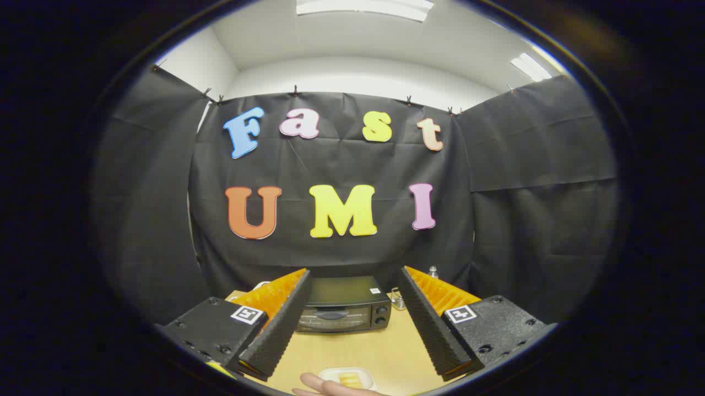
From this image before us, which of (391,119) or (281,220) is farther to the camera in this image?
(391,119)

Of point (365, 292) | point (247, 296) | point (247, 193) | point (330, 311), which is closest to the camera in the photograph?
point (247, 296)

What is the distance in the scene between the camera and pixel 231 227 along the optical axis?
2.555 ft

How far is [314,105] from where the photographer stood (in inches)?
40.94

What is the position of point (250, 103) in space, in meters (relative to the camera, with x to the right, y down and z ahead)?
(-0.753, -0.831, 0.910)

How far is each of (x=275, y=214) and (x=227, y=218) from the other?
0.284 m

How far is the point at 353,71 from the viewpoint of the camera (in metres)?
1.306

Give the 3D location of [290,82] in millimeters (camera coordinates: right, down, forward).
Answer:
(-586, -1254, 1155)

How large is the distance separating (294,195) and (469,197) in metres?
1.152

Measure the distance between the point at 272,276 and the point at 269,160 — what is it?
28.43 inches

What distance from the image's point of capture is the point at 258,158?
890 millimetres

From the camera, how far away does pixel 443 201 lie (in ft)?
3.548

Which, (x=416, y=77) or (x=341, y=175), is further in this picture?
(x=416, y=77)

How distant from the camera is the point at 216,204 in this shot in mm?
770

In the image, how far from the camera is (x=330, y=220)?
3.011ft

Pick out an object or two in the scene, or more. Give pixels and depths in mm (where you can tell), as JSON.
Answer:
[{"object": "wooden table", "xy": [380, 346]}, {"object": "black toaster oven", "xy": [344, 311], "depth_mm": 447}, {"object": "small white plate", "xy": [332, 373]}]

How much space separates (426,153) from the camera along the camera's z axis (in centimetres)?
113.9

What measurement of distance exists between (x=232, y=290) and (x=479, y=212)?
1.648m
